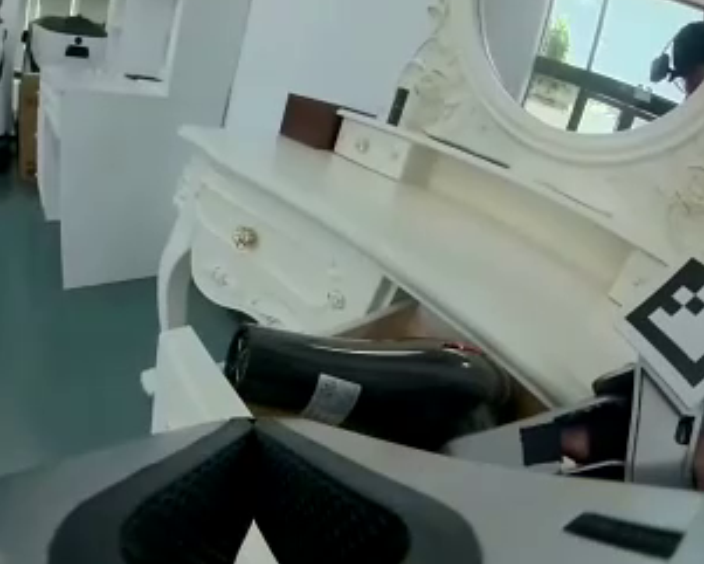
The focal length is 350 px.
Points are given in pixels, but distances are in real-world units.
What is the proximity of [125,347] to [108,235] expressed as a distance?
0.436 m

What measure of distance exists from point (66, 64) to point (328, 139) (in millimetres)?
2225

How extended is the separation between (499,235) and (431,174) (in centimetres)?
22.1

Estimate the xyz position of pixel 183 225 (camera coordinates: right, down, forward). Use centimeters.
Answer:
(-32.0, -10.7, 62.0)

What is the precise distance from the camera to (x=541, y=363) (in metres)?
0.270

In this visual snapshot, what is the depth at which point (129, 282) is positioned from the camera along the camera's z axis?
123.5 cm

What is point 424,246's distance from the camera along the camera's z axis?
15.48 inches

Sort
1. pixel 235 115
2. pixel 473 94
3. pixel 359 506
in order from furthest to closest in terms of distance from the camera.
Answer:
pixel 235 115 → pixel 473 94 → pixel 359 506

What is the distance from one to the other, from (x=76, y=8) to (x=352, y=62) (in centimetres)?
361.7

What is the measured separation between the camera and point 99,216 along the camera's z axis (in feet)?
3.316

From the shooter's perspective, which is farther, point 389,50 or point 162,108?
point 162,108

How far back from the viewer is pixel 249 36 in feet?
3.377

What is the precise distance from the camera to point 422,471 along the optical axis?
8.4 centimetres

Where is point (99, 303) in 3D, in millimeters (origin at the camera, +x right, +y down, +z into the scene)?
(-908, 97, 1076)

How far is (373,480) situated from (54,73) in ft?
5.680

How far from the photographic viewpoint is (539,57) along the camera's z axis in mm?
577

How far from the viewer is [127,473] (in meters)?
0.065

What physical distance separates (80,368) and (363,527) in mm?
1118

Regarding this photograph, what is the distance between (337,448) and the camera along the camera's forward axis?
0.310 feet

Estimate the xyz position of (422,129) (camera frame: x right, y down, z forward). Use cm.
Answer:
(15.4, -30.7, 70.9)

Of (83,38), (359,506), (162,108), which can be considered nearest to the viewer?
(359,506)

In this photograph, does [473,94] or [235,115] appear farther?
[235,115]

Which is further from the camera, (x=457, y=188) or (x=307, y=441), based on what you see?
(x=457, y=188)
